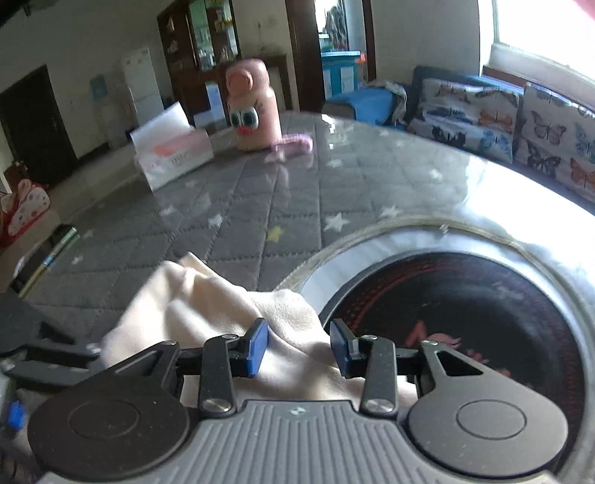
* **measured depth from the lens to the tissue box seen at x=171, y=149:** 38 cm.
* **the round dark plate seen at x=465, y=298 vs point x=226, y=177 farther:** Point x=226, y=177.
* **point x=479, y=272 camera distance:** 21 cm.
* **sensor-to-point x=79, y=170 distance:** 343 cm.
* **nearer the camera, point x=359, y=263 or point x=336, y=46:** Point x=359, y=263.
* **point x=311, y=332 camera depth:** 15 cm.
